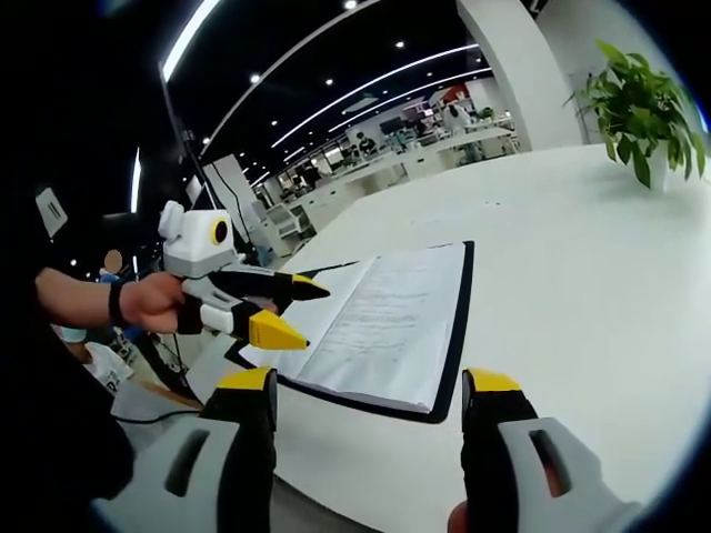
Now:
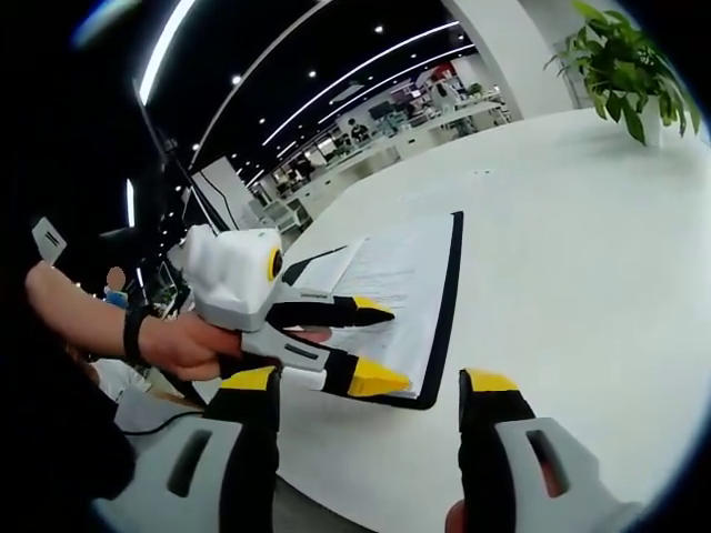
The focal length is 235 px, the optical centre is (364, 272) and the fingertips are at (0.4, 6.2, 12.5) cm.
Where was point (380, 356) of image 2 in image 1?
[391, 369]
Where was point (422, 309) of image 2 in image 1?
[435, 330]
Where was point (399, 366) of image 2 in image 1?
[410, 380]
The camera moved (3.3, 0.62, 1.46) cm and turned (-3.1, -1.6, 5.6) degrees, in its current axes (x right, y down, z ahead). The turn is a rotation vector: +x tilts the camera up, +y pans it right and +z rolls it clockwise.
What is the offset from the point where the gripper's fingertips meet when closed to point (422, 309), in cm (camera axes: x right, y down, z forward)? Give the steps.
Match in image 1: (435, 330)
Lens distortion: too large to triangulate
Depth ≈ 24.1 cm
Right of the camera ≈ 6.1 cm
Down from the camera ≈ 3.9 cm
From the fingertips = (right, down, depth) - fingertips = (6.1, 3.9, 24.1) - (0.4, 6.2, 12.5) = (5.7, -2.3, 11.6) cm
If I closed now, would that point be between the fingertips? no
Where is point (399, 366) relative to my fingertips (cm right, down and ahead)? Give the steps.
Match in image 1: (410, 380)
Lens distortion: too large to triangulate
Depth ≈ 20.0 cm
Right of the camera ≈ 3.1 cm
Down from the camera ≈ 8.6 cm
From the fingertips = (right, down, depth) - fingertips = (3.1, 8.6, 20.0) - (0.4, 6.2, 12.5) = (2.7, 2.4, 7.5) cm
If I closed now, would that point be between the fingertips? no
